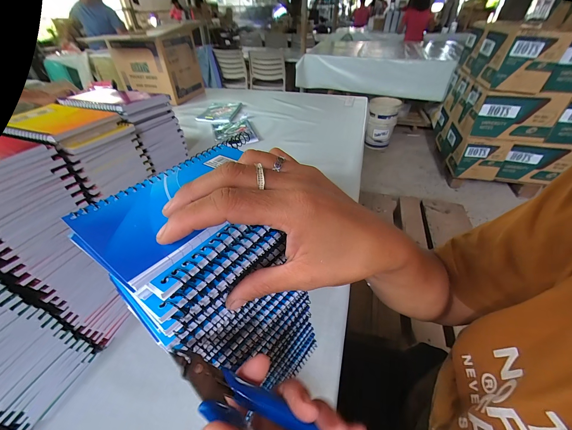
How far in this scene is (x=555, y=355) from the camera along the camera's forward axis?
16.9cm

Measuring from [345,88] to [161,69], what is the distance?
2005 mm

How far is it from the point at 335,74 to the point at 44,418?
293.1cm

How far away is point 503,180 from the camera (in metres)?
1.82

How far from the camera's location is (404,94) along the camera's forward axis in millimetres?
2440

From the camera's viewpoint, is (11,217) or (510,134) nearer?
(11,217)

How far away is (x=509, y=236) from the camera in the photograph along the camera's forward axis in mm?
215

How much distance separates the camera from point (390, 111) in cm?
234.9

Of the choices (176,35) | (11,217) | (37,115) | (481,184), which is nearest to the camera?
(11,217)

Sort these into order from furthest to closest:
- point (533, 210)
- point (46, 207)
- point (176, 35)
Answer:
point (176, 35), point (46, 207), point (533, 210)

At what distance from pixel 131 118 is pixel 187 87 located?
1171 mm

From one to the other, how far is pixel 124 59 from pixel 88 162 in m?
1.24

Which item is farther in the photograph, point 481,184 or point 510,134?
point 481,184

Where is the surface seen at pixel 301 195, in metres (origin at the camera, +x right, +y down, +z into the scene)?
(0.008, -0.010, 0.128)

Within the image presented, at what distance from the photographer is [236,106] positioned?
3.845 feet

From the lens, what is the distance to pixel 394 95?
2.39 metres

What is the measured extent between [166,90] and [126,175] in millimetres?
1105

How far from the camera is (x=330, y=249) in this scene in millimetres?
139

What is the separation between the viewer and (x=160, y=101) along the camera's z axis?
0.39m

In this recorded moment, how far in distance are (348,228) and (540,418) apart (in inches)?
7.19

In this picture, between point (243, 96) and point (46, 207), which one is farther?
point (243, 96)

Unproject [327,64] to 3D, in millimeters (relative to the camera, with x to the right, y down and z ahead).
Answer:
(419, -1530, 2510)

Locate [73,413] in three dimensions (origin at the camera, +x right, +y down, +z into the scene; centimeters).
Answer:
(-26.3, 24.6, 30.6)
